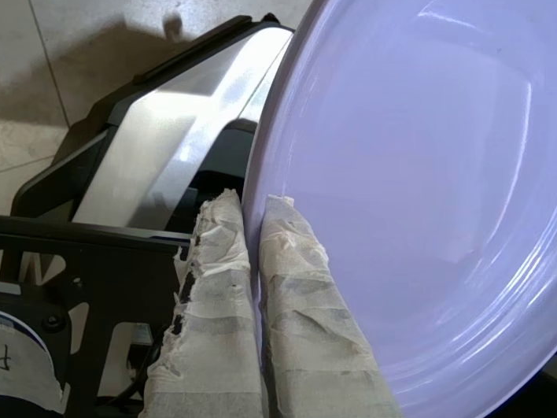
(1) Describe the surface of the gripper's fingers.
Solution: They are wrapped in overlapping bands of pale tape that is wrinkled and frayed along the edges.
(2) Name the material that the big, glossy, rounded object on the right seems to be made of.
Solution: Smooth, shiny plastic
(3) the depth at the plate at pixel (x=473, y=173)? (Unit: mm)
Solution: I'd say 200 millimeters.
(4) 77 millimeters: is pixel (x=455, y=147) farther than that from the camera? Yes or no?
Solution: yes
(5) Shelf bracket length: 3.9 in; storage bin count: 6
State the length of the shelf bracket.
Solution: The shelf bracket is 3.9 in long.
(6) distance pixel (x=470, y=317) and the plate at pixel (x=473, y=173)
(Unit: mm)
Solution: It comes to 60 millimeters.
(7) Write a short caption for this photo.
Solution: Gripper at the rim of a basin
